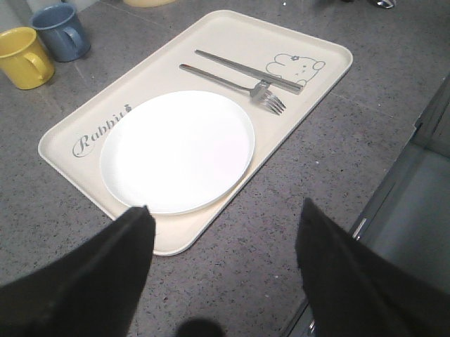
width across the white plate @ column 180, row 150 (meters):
0.18
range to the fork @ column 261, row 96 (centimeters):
45
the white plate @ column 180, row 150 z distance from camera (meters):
0.42
